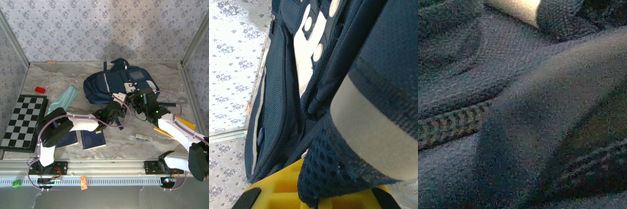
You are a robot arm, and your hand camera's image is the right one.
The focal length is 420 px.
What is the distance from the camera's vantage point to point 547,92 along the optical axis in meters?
0.047

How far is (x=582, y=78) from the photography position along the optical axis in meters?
0.045

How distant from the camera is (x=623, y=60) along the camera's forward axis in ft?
0.145

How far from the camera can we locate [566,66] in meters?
0.046

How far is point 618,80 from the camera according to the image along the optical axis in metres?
0.044
